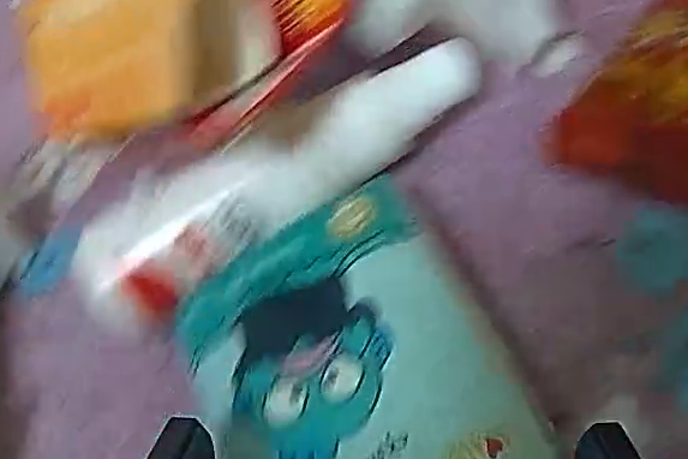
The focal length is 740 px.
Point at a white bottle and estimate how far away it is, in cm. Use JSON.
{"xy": [180, 228], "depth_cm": 15.2}
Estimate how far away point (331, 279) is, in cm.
13.7
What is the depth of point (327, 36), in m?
0.151
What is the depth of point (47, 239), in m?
0.211
